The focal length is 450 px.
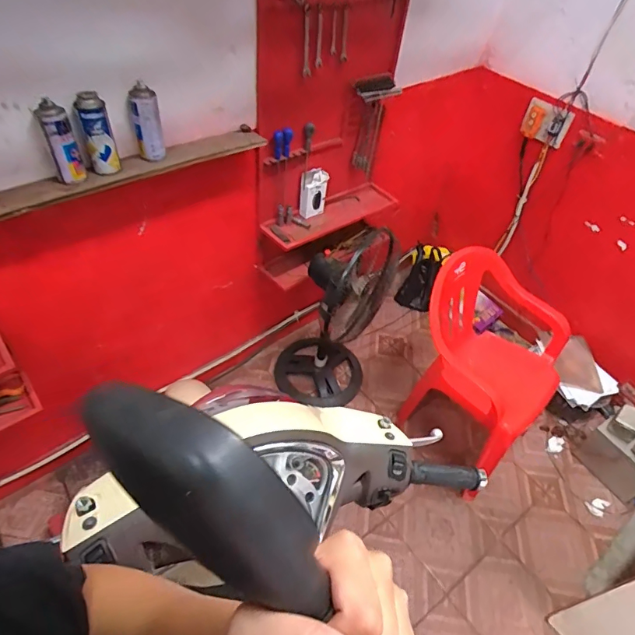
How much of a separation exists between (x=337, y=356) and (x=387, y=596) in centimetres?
172.6

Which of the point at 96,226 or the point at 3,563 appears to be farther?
the point at 96,226

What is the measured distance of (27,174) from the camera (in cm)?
97.3

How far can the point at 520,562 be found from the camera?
4.999 feet

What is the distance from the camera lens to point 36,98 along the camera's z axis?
2.858 ft

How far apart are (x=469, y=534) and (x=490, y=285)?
3.302 feet

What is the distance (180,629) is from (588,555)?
1.738 metres

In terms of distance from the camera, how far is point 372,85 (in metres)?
1.388

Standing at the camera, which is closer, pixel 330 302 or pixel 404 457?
pixel 404 457

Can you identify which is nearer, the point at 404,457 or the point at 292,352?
the point at 404,457

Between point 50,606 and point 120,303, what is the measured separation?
1.160m

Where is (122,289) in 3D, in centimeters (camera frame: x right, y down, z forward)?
(-59.1, -8.4, 135.2)

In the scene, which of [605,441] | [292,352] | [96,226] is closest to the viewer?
[96,226]

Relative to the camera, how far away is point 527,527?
5.235 ft

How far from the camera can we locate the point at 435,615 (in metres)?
1.422

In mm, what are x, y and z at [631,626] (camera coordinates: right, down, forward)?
(804, 792, 1142)

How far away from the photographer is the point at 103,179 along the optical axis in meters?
1.046

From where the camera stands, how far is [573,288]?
6.230ft

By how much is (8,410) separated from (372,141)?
140.2 centimetres

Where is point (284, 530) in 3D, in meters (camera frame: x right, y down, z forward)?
(-0.015, 0.095, 0.198)

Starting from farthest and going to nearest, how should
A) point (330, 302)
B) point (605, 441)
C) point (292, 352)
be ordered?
point (292, 352)
point (605, 441)
point (330, 302)

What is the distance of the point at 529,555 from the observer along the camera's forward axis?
1.536 m

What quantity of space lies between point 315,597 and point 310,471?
0.339 metres
